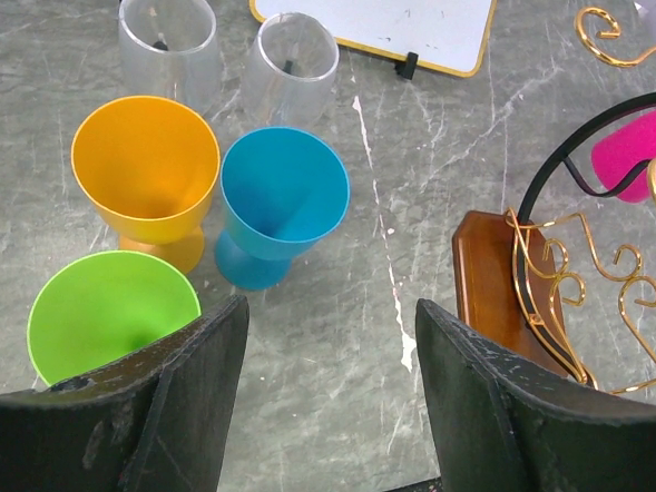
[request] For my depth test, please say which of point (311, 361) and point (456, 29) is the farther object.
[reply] point (456, 29)
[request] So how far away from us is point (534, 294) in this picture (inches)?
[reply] 19.5 in
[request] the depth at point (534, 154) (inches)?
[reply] 23.2 in
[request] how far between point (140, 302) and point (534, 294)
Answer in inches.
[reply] 16.4 in
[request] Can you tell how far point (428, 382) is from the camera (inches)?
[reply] 4.5 in
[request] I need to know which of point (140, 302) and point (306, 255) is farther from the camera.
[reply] point (306, 255)
